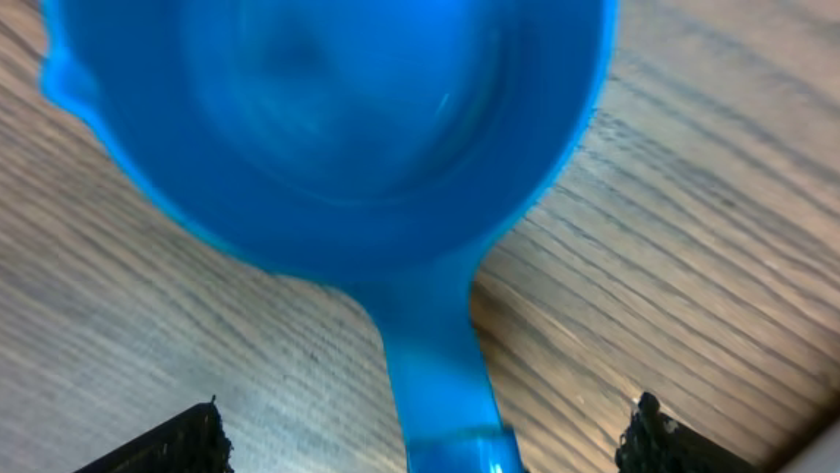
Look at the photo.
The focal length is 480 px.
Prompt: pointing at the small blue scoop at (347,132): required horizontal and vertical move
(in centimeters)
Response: left: 2.2, up: 4.9

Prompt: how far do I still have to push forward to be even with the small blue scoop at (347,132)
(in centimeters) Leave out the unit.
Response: 5.5

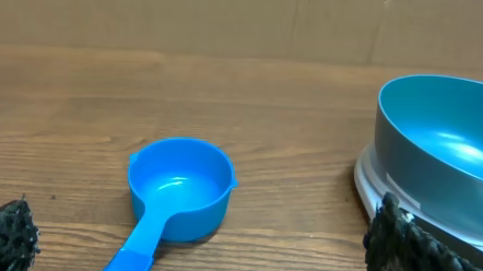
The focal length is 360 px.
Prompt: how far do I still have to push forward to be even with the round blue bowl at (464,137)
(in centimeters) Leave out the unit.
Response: 22.7

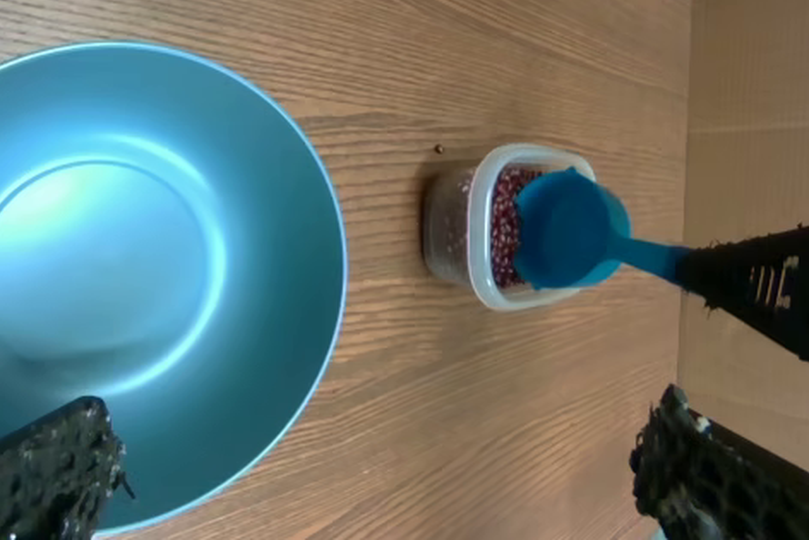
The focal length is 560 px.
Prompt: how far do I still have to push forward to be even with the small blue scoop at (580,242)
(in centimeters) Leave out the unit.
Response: 28.0

